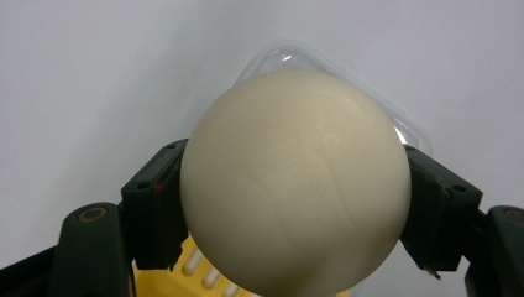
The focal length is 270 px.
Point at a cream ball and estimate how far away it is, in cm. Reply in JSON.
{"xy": [295, 180], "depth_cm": 6.8}
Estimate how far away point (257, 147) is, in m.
0.069
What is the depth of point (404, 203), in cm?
7.5
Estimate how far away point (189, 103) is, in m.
0.197
